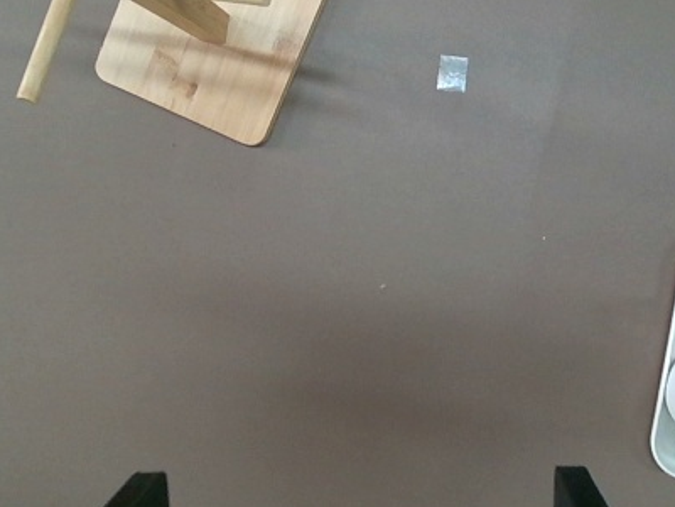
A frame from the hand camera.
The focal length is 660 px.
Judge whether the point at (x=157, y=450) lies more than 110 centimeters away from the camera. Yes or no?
no
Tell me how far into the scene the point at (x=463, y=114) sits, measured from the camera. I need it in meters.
About 0.548 meters from the camera.
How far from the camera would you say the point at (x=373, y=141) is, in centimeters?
Somewhere near 56.2 centimeters.
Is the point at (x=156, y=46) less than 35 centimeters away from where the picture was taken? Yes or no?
no
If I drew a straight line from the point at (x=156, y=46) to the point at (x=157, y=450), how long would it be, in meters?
approx 0.360 meters
